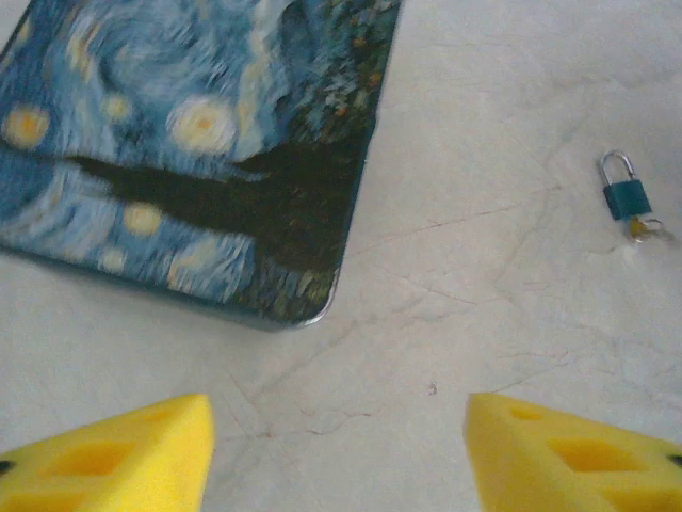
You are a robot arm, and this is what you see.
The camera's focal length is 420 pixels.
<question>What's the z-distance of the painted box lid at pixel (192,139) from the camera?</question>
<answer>Estimated at 5.8 in.</answer>
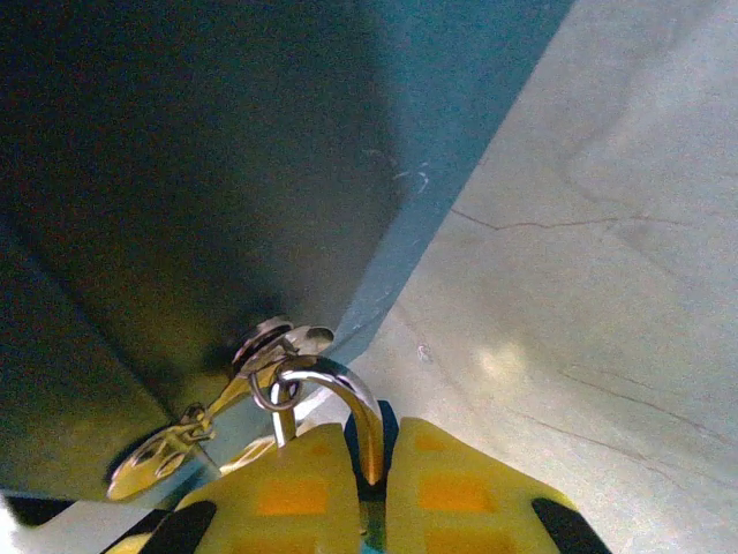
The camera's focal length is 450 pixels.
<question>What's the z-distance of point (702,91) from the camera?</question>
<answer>Estimated at 1.9 in.</answer>
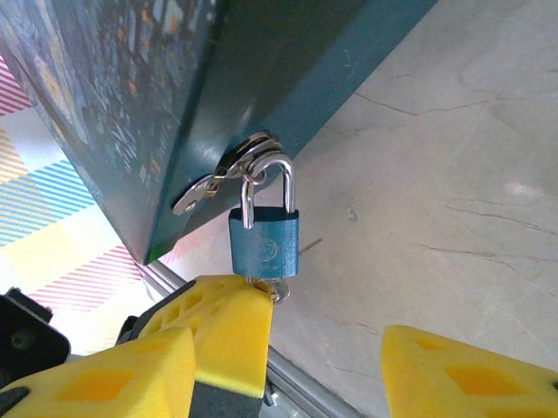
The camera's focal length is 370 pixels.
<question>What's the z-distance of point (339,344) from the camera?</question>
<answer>Estimated at 8.8 in.</answer>
